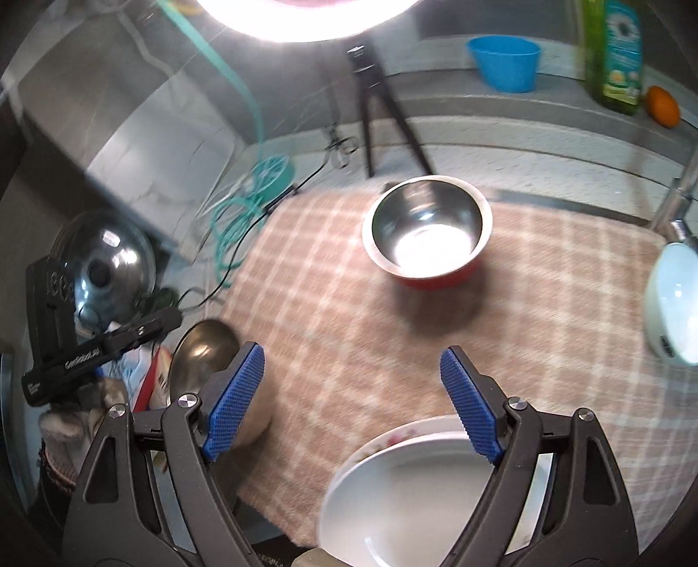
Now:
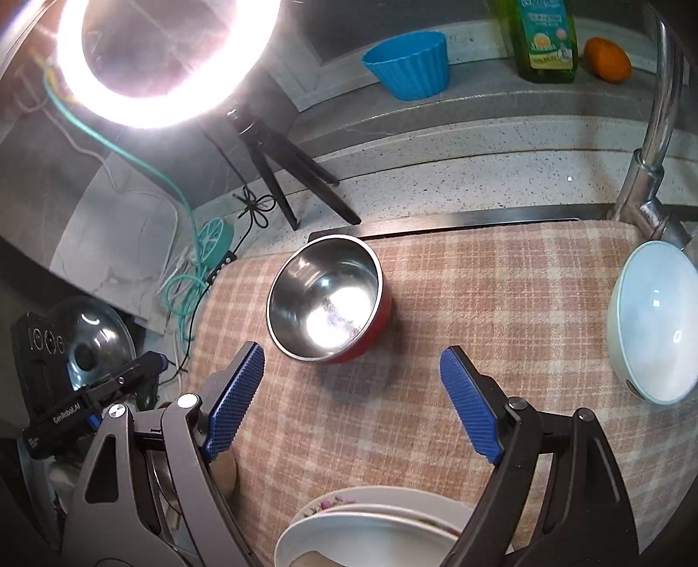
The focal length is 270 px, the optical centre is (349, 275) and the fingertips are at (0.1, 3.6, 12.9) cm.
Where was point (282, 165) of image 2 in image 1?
[388, 110]
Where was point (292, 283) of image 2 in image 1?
[391, 210]
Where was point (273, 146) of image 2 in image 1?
[384, 91]
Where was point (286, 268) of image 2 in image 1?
[391, 194]
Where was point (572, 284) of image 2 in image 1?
[617, 267]
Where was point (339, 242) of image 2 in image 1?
[444, 185]
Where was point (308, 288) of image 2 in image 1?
[406, 216]
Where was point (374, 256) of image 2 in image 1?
[481, 203]
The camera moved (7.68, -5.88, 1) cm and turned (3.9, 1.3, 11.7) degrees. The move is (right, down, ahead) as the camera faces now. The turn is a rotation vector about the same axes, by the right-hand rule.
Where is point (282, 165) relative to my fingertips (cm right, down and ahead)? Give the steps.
Same point in image 1: (388, 110)
Lens distortion: too large to triangulate
Depth ≈ 28.2 cm
Right of the camera ≈ -7.7 cm
Down from the camera ≈ -12.5 cm
From the fingertips = (right, down, depth) - fingertips = (-7.7, -12.5, 28.2) - (0.1, 3.6, 12.9) = (-7.8, -16.1, 15.3) cm
Would the fingertips close on that exact spot? no
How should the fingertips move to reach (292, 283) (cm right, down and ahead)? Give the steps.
Same point in image 1: (391, 210)
Lens distortion: small
Without the rotation = (391, 210) rotated by (-3.9, -1.3, -11.7) degrees = (372, 223)
Parallax in x = 372 - 292 = 80 px
Pixels from centre = 372 - 349 = 23 px
Depth = (focal length × move right - pixels from centre × move ahead) / parallax = (270 × 7.68 - 23 × 1) / 80 = (2073.6 - 23) / 80 = 2050.6 / 80 = 25.6 cm
Right of the camera = (x - centre x) × depth / focal length = (292 - 349) × 25.6 / 270 = -5.4 cm
Down from the camera = (y - centre y) × depth / focal length = (283 - 275) × 25.6 / 270 = 0.8 cm
From the fingertips = (right, down, depth) - fingertips = (-5.4, 0.8, 25.6) - (0.1, 3.6, 12.9) = (-5.5, -2.8, 12.7) cm
Would the fingertips close on that exact spot? no
